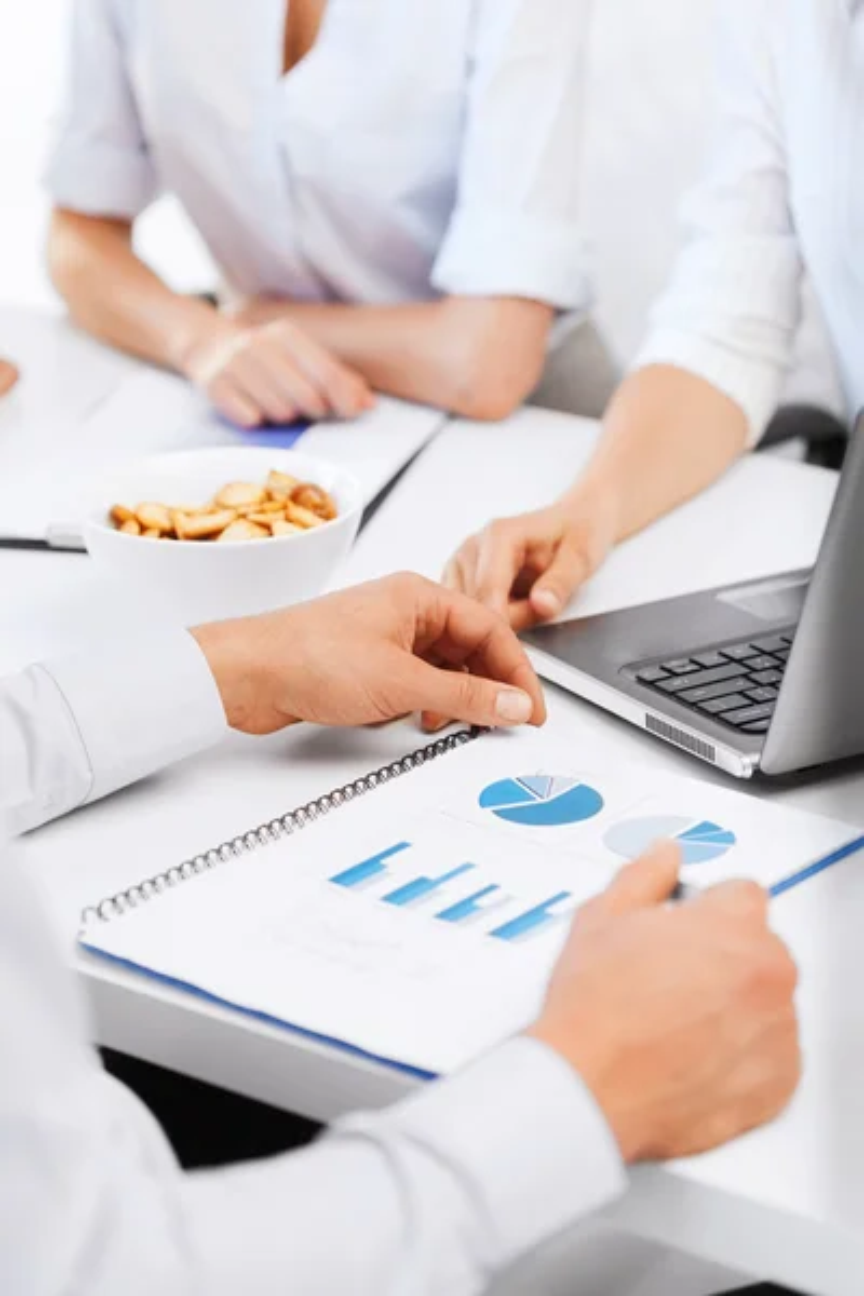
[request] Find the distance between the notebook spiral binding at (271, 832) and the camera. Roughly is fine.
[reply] about 1.2 m
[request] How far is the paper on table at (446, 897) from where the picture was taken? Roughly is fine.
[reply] about 1.2 m
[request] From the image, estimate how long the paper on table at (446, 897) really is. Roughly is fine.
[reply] about 0.3 m
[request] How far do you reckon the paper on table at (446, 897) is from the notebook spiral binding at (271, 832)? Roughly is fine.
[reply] about 0.1 m
